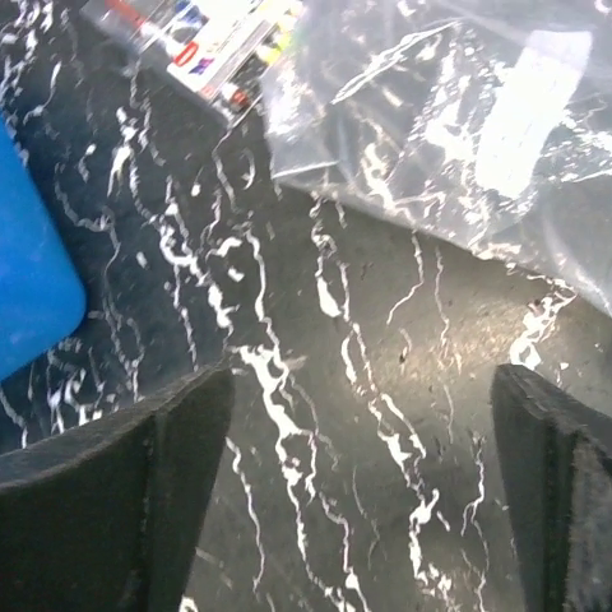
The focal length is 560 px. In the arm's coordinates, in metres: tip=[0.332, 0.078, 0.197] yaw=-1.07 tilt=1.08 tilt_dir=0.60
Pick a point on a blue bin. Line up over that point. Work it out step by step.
Blue bin: pixel (5, 306)
Going straight down, the gripper lands at: (429, 399)
Offset right in the image ≈ -0.217 m
Offset up in the image ≈ 0.048 m
Image right, in the arm's axes = (cos(yaw), sin(yaw)) = (cos(-1.07), sin(-1.07)) = (0.480, -0.877)
Image up, in the arm's axes = (-sin(yaw), cos(yaw)) = (0.877, 0.480)
Move = offset right × image right + offset up × image up = -0.217 × (0.480, -0.877) + 0.048 × (0.877, 0.480) = (-0.062, 0.213) m
Target = tip + move = (0.332, 0.078) + (-0.062, 0.213) = (0.270, 0.291) m
Distance to move = √((-0.062)² + 0.213²) = 0.222 m
Already lined up (within 0.02 m)? 0.222 ≥ 0.02, so no
